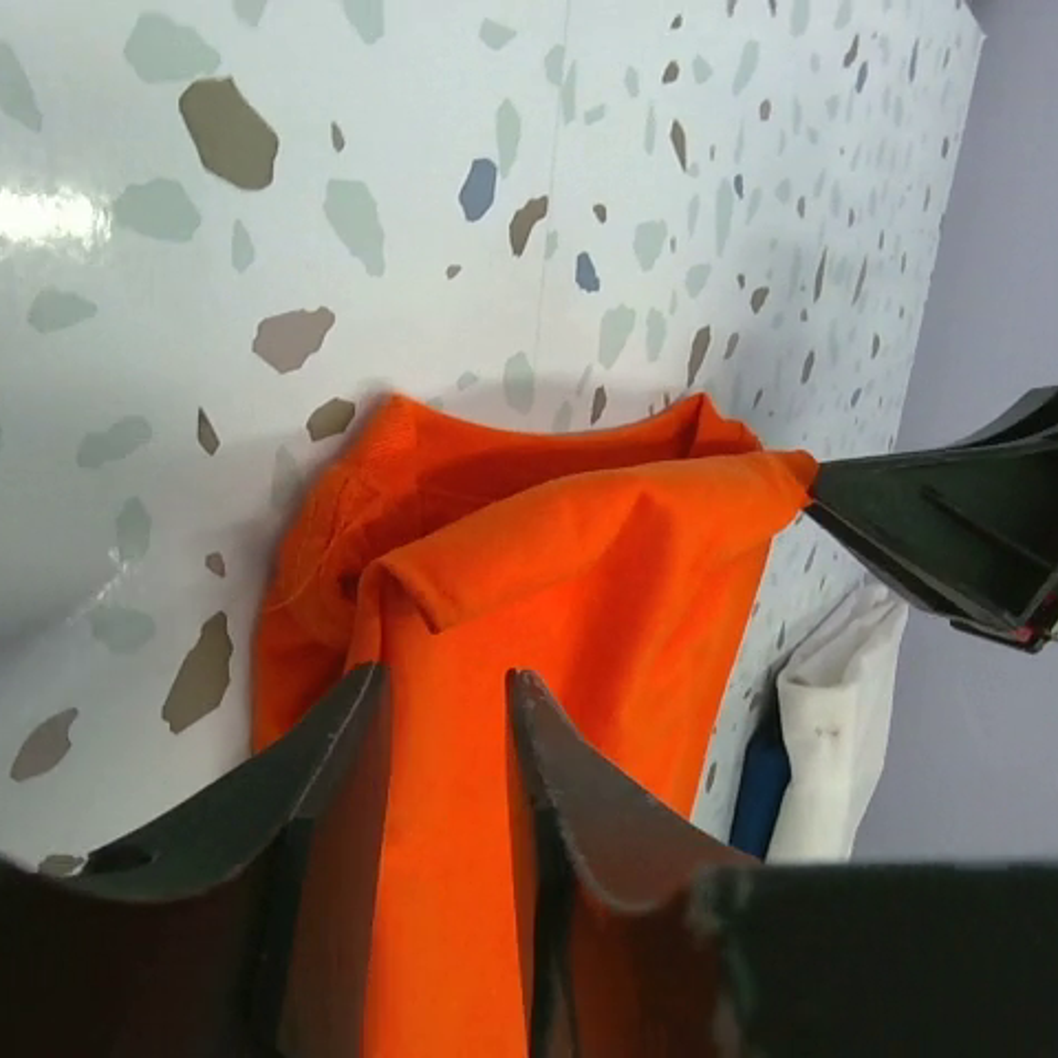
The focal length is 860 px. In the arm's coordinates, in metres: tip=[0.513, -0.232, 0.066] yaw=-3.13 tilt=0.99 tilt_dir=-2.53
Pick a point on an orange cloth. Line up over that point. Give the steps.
Orange cloth: pixel (466, 552)
Going straight down, the gripper lands at: (289, 613)
Offset right in the picture: about 0.021 m
Offset up in the picture: about 0.014 m
Picture right, in the arm's axes = (cos(yaw), sin(yaw)) = (cos(-3.13), sin(-3.13)) = (-1.000, -0.012)
Picture up, in the arm's axes = (-sin(yaw), cos(yaw)) = (0.012, -1.000)
Move = offset right * picture right + offset up * picture up = 0.021 * (-1.000, -0.012) + 0.014 * (0.012, -1.000) = (-0.021, -0.014) m
New position = tip + move = (0.513, -0.232) + (-0.021, -0.014) = (0.492, -0.246) m
Distance to move = sqrt((-0.021)^2 + (-0.014)^2) = 0.025 m
Lined up to begin with (within 0.02 m)? 0.025 >= 0.02, so no
